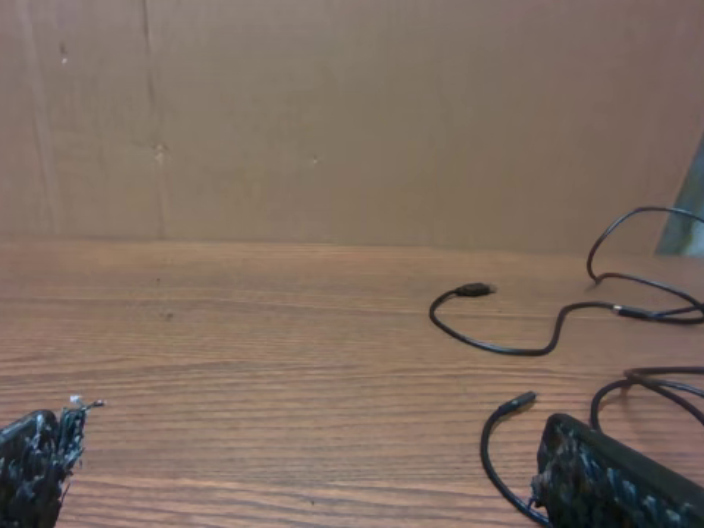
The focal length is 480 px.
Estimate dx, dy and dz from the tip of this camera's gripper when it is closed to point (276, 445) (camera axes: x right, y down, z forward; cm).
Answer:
(-4.3, 8.9, 22.7)

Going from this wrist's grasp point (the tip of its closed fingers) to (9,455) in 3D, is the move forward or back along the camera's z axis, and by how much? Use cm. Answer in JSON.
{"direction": "back", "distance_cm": 2.5}

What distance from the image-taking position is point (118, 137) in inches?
21.89

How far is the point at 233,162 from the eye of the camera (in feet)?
1.903

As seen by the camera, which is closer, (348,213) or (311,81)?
(311,81)

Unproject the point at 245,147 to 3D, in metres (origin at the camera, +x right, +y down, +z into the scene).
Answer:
(-0.131, -0.143, 0.573)

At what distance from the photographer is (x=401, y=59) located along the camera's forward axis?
546 mm

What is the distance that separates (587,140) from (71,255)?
0.646 metres

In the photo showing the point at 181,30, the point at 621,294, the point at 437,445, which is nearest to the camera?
the point at 437,445

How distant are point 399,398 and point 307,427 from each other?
0.079 meters

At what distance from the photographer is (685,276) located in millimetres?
617

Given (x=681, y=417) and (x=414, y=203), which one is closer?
(x=681, y=417)

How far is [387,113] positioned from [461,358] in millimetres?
303

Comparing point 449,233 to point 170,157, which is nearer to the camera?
point 170,157

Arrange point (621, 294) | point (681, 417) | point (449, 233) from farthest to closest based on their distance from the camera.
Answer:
point (449, 233) > point (621, 294) > point (681, 417)

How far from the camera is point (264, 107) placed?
55.6 cm

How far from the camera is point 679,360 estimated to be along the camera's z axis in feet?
1.486

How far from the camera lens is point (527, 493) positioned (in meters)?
0.307

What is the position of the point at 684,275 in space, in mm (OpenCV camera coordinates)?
(408, 13, 621)

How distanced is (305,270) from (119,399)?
263mm

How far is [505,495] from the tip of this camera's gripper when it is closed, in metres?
0.257

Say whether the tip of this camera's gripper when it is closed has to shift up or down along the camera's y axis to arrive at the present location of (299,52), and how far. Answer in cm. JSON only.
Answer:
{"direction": "up", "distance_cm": 27.5}

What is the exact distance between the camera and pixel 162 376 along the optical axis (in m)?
0.374

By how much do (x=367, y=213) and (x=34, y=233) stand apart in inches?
17.47

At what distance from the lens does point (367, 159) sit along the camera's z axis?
591 millimetres

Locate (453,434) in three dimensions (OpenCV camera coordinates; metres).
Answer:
(0.072, 0.121, 0.346)

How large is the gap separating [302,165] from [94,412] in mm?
368
